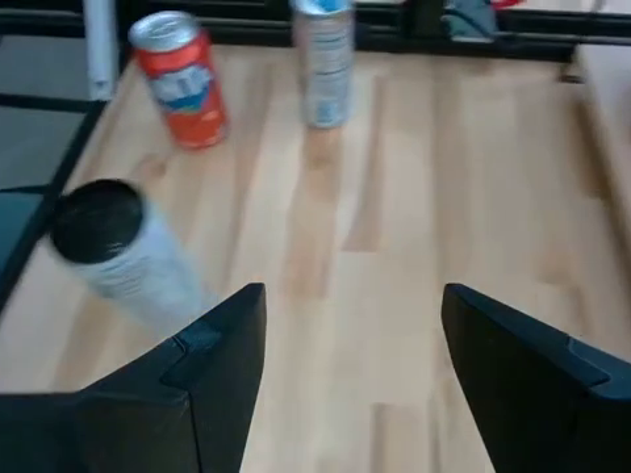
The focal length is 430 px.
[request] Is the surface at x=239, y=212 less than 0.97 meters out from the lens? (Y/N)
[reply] Y
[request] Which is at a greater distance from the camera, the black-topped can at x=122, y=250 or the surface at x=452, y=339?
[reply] Probably the black-topped can at x=122, y=250.
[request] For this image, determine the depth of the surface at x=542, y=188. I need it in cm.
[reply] I'd say 41.3 centimeters.
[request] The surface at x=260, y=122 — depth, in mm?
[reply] 471 millimeters from the camera.
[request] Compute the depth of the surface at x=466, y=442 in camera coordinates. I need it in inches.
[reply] About 12.0 inches.
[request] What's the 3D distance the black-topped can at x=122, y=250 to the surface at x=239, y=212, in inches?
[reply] Approximately 7.7 inches.
